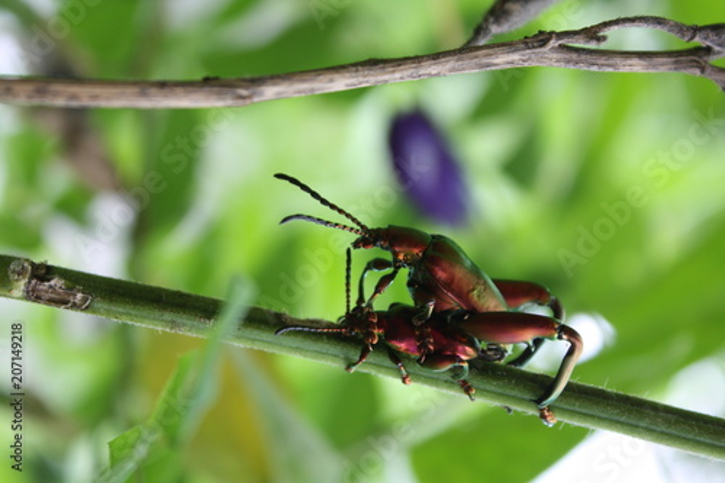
Query: How far is the mating beetle pair from me, looking through this camera in meters? Digits only.
Result: 0.127
Query: What distance separates the purple flower from the camera in meters? Digits only.
Result: 0.194
Query: Depth to the surface at (616, 412), please. [meters] Digits only.
Result: 0.111
Query: Please report the distance between the lens and the surface at (321, 282). [meters] Digits only.
Result: 0.201
Query: How much distance separates the camera from the surface at (360, 163) in meters? Digits only.
Result: 0.222
Query: For the log: distance between the mating beetle pair at pixel (444, 305) and the purple flower at pixel (428, 168) in meters? Digits only.
Result: 0.069
